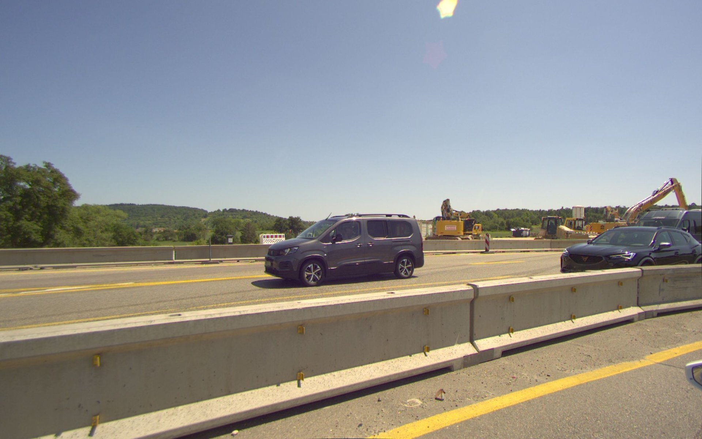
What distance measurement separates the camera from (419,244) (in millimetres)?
10977

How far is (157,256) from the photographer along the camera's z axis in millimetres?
16274

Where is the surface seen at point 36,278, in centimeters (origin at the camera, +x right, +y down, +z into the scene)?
(-907, 156, 1029)

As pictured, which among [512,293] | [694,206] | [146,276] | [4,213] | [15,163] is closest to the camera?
[512,293]

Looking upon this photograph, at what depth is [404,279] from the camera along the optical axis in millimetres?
9920

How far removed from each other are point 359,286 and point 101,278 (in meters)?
7.05

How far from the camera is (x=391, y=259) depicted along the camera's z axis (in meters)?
10.5

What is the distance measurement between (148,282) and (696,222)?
24320 mm

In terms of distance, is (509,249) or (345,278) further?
(509,249)

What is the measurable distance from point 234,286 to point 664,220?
23.0m

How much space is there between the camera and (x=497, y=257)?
55.5 feet

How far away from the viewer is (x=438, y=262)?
1476 centimetres

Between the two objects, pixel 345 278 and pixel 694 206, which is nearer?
pixel 345 278

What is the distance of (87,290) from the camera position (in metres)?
8.07

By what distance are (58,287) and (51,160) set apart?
49.7 meters

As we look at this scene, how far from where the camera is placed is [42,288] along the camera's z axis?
27.2 ft

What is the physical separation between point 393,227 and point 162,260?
11.4 meters

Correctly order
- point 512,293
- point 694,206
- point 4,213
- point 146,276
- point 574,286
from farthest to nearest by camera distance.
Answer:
point 4,213
point 694,206
point 146,276
point 574,286
point 512,293

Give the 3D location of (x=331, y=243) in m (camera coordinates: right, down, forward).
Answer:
(-0.58, 0.54, 9.52)

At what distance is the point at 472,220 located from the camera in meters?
49.8

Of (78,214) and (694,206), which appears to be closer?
(694,206)

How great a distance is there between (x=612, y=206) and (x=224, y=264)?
226 feet

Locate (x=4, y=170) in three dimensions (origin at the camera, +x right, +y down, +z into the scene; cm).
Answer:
(-3867, -553, 3991)
